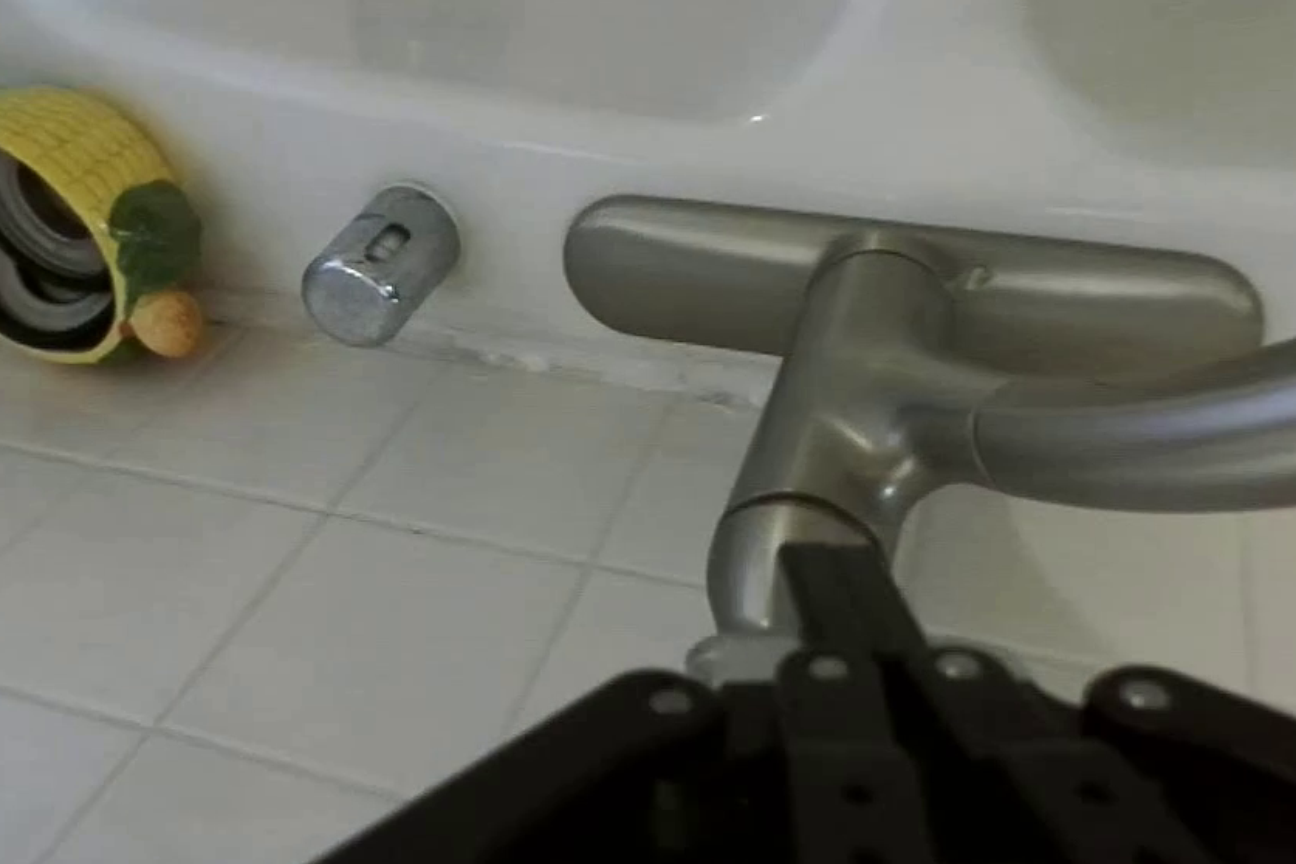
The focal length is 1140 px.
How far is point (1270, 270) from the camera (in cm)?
39.1
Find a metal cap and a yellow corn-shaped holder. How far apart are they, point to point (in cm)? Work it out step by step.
Metal cap: at (384, 267), depth: about 43.8 cm
Yellow corn-shaped holder: at (42, 149), depth: about 44.9 cm
Gap across the image: about 14.6 cm
Depth gap = 44.9 - 43.8 = 1.1 cm
Total distance = sqrt(gap across the image^2 + depth gap^2) = sqrt(14.6^2 + 1.1^2) = 14.6 cm
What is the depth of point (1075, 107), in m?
0.383
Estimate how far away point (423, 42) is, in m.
0.444
